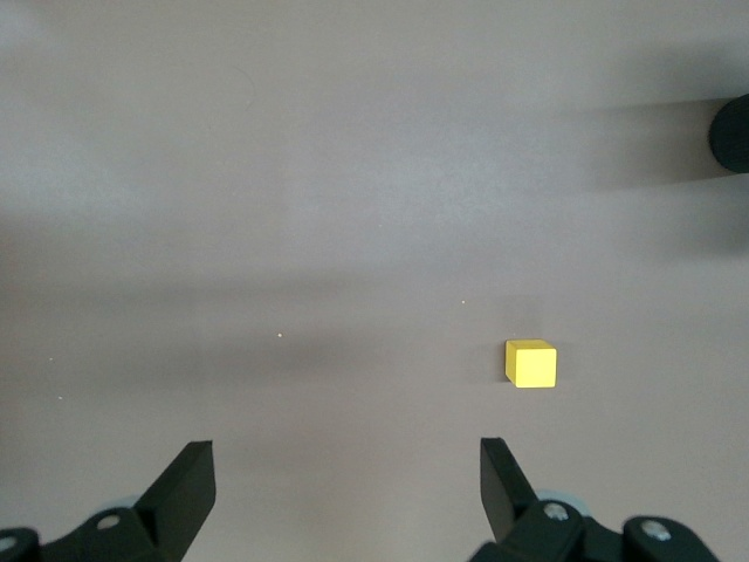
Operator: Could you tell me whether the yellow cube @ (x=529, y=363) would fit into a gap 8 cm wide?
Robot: yes
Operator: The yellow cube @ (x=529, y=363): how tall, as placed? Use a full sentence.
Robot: As it sits, the yellow cube @ (x=529, y=363) is 4.9 cm tall.
